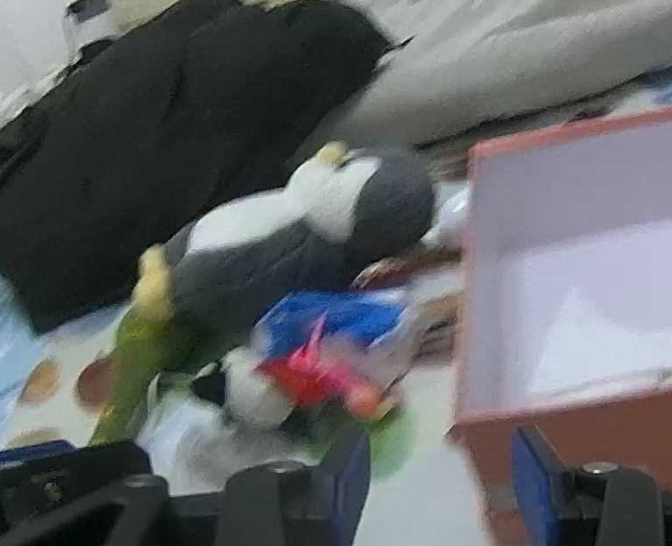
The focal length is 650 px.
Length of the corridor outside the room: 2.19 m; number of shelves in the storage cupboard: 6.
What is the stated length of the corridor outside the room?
2.19 m
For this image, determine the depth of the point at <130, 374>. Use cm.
Roughly 61.7 cm.
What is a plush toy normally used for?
Play, cuddling or decoration.
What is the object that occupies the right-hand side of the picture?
It is an open, pinkish box with a pale interior.
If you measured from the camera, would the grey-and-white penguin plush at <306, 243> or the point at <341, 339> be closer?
The point at <341, 339>.
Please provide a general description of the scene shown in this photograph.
The slightly blurred photograph shows a cluttered surface on which soft toys and other small, colourful items lie beside an open container. Dark and pale fabrics are heaped in the background. Black gripper parts are visible along the bottom edge.
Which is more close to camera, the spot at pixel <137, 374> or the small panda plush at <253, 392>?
The small panda plush at <253, 392>.
